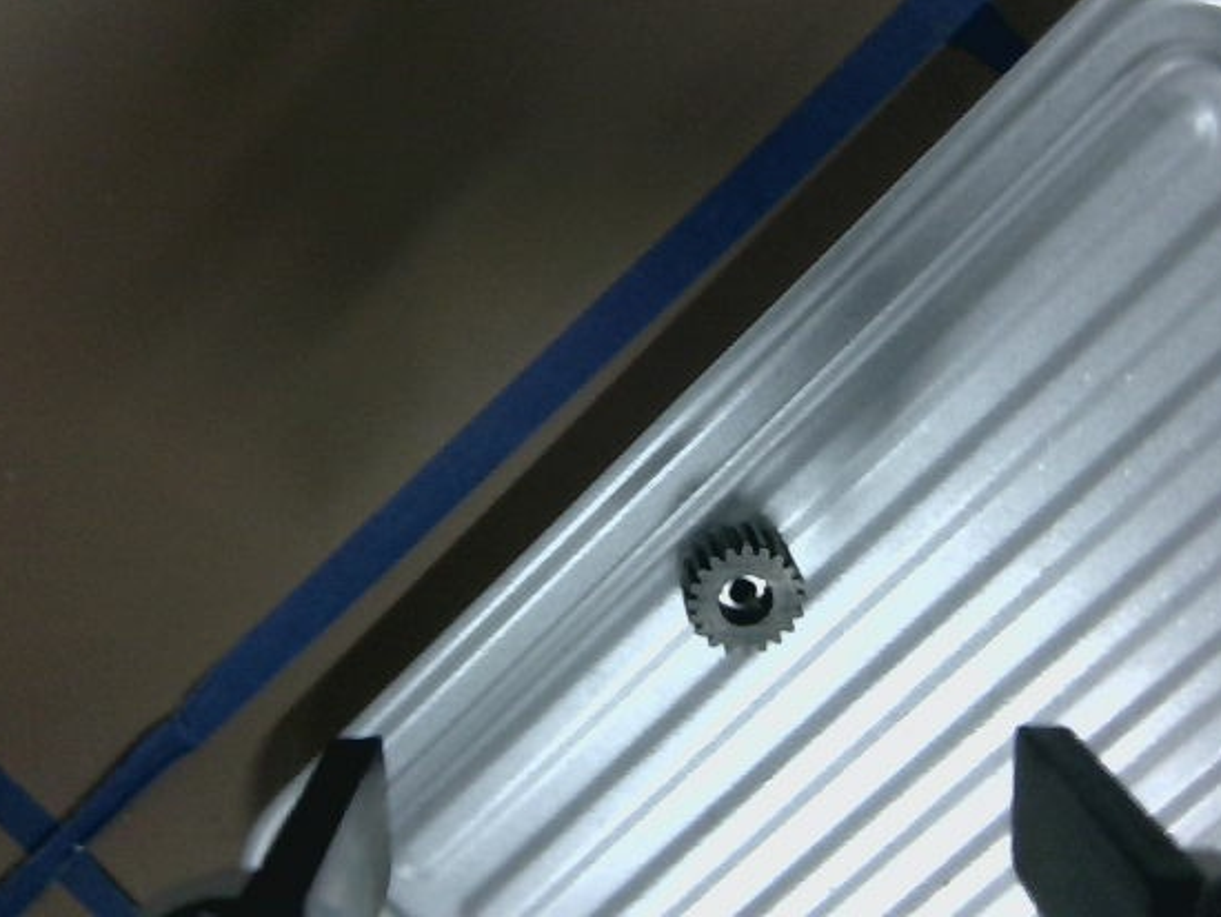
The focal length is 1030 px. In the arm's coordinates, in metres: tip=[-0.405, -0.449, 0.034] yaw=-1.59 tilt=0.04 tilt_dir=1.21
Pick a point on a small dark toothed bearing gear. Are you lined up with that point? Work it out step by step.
Small dark toothed bearing gear: at (742, 585)
Spot straight below the gripper: (687, 668)
Gap right in the picture ≈ 0.011 m
Gap up in the picture ≈ 0.016 m
Picture right, in the arm's axes = (cos(yaw), sin(yaw)) = (cos(-1.59), sin(-1.59)) = (-0.019, -1.000)
Picture up, in the arm's axes = (-sin(yaw), cos(yaw)) = (1.000, -0.019)
Move = gap right * picture right + gap up * picture up = 0.011 * (-0.019, -1.000) + 0.016 * (1.000, -0.019) = (0.016, -0.011) m
New position = tip + move = (-0.405, -0.449) + (0.016, -0.011) = (-0.389, -0.460) m
Length of the move = sqrt(0.016^2 + (-0.011)^2) = 0.019 m
Lined up (within 0.02 m)? 0.019 < 0.02, so yes
